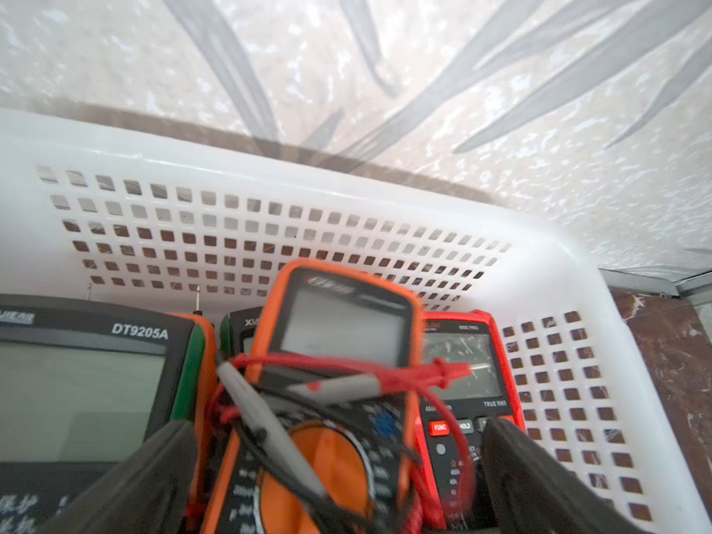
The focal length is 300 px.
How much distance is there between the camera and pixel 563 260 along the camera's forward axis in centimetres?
19.8

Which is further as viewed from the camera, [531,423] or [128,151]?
[531,423]

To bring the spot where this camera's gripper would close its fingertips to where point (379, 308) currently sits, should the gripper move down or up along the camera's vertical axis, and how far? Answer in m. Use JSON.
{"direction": "up", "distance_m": 0.030}

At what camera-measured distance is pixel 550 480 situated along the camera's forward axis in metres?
0.070

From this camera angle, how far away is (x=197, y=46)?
151 millimetres

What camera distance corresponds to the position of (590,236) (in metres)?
0.354

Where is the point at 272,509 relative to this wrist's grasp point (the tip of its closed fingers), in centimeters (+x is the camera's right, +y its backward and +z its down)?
(-2.4, -0.9, 3.0)

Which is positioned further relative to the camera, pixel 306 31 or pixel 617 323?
pixel 617 323

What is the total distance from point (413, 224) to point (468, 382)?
97mm

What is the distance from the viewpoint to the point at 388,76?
6.90 inches

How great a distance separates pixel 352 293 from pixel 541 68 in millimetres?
166

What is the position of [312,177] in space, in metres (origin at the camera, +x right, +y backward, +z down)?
(-0.022, -0.146, -0.041)

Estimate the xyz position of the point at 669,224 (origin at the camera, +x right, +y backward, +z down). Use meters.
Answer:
(0.335, -0.343, -0.043)

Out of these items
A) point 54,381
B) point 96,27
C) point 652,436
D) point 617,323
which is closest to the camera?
point 54,381

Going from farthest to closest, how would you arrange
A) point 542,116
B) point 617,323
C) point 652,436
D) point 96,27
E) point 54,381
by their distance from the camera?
point 542,116
point 617,323
point 652,436
point 96,27
point 54,381

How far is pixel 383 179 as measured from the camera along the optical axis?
9.71 inches

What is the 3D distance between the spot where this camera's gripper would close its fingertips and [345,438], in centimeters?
2.6

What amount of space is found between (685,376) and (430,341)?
0.374 meters

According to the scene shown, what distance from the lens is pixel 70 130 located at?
0.112 m

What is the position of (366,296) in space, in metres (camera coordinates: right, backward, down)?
(0.005, -0.157, 0.015)

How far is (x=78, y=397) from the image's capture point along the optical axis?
10.0cm

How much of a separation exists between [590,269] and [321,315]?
0.170 metres

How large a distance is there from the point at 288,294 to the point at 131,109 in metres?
0.150

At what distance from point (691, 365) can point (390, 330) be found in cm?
44.0

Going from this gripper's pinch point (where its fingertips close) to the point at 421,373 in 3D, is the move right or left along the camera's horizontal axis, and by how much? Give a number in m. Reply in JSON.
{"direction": "right", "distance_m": 0.035}

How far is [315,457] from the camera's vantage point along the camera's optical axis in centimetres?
11.2

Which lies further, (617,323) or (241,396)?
(617,323)
